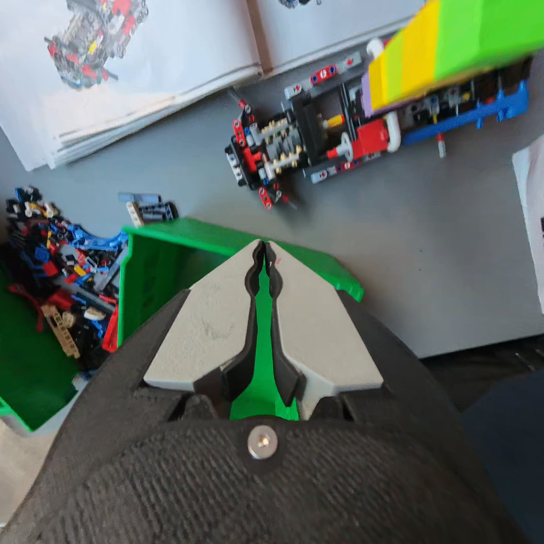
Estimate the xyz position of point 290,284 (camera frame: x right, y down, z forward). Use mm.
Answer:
(7, 4, 99)

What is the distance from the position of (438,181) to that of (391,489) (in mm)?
308

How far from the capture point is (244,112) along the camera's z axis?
228mm

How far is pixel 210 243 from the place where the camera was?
0.21 m

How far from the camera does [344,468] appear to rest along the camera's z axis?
0.156 feet

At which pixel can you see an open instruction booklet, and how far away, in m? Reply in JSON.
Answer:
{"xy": [160, 32], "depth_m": 0.202}

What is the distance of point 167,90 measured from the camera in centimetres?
22.0

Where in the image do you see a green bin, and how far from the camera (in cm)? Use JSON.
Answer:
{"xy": [173, 236], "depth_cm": 20.0}

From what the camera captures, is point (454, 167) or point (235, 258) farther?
point (454, 167)

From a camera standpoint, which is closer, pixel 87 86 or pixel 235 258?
pixel 235 258

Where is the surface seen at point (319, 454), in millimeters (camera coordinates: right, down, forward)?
(9, 35, 49)

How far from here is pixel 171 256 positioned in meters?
0.29

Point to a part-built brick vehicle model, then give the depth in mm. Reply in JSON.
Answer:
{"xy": [322, 136], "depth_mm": 211}

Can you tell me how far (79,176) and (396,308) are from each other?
16.54 inches

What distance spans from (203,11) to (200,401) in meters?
0.27

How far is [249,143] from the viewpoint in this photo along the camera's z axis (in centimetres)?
23.9

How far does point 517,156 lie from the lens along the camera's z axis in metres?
0.26

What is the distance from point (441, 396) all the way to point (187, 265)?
0.30 metres

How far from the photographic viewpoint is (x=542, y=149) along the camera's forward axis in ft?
0.84

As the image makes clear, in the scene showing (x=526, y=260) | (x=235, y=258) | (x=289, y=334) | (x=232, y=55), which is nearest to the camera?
(x=289, y=334)
